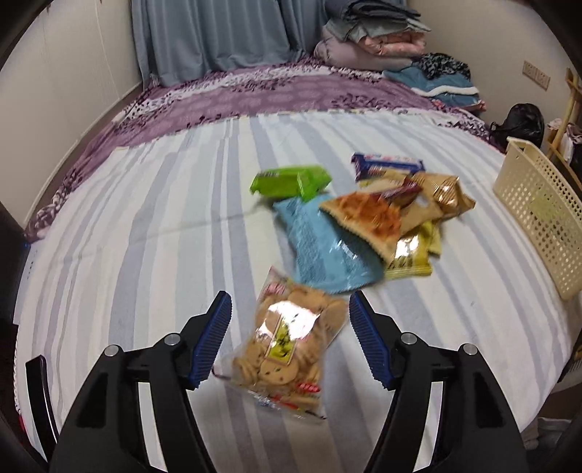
Prompt: Where in the image do you see a striped bedspread, and how far from the camera (in millimetres)?
Response: (146, 237), 242 mm

Prompt: Taking depth into account, what's the distance between point (240, 182) and point (269, 134)?
Response: About 171 mm apart.

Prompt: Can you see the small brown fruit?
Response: Nope

Prompt: At what distance from the camera does point (399, 86) appear?
Response: Looks like 864 mm.

